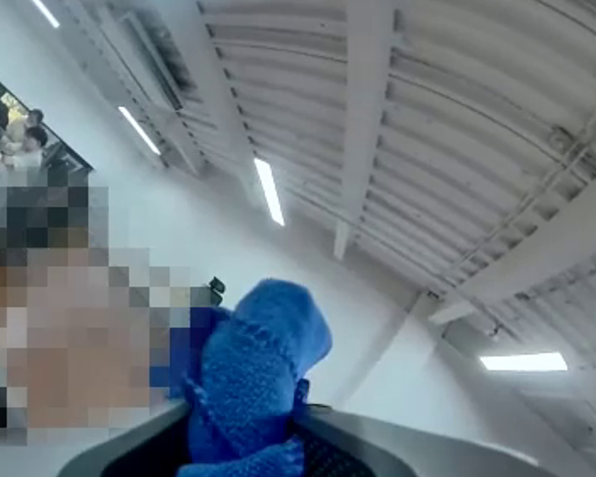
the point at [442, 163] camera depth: 196.1 centimetres.
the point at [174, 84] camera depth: 298.8 centimetres.
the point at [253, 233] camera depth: 431.2 centimetres.
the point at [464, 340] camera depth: 331.0 centimetres.
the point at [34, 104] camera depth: 284.8 centimetres.
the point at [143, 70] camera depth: 261.9 centimetres.
